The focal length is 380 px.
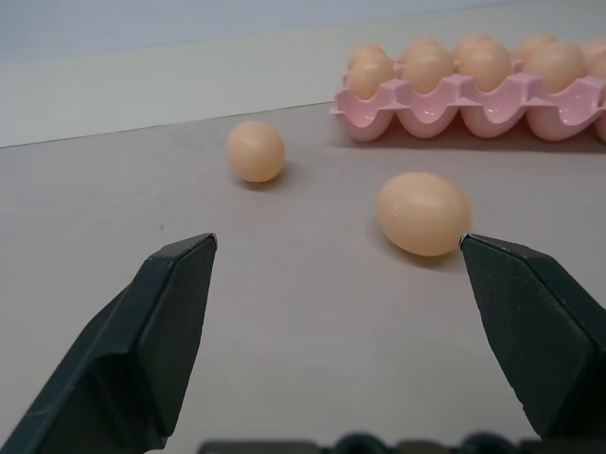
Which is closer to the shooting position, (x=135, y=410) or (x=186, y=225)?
(x=135, y=410)

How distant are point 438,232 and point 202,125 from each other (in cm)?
24.9

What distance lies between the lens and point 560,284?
0.225ft

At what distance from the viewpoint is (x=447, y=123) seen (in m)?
0.259

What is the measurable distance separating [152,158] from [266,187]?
10.5 cm

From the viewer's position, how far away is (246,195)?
0.779 ft

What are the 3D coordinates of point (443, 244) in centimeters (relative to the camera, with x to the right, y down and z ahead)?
(6.4, 0.7, 16.9)

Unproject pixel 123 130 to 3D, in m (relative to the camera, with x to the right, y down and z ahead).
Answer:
(-0.166, -0.092, 0.343)

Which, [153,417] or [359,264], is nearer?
[153,417]

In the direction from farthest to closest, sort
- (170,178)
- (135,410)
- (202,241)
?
(170,178), (202,241), (135,410)

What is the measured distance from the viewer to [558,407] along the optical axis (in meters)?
0.065

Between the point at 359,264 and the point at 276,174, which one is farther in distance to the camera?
the point at 276,174

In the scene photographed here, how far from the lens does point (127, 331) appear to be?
60mm

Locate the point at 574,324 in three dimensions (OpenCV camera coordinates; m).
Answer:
(0.045, 0.016, 0.061)

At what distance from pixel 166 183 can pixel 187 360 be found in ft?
0.652

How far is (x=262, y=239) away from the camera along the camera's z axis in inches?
7.87

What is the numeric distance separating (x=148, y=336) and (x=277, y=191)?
18.3 centimetres

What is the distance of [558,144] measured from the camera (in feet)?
0.856

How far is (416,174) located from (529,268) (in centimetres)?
11.2

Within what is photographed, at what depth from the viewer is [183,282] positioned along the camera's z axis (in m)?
0.076

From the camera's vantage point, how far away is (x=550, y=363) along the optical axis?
0.067m

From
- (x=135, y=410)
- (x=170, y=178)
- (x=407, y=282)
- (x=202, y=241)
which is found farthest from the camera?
(x=170, y=178)

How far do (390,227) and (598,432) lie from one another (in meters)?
0.122
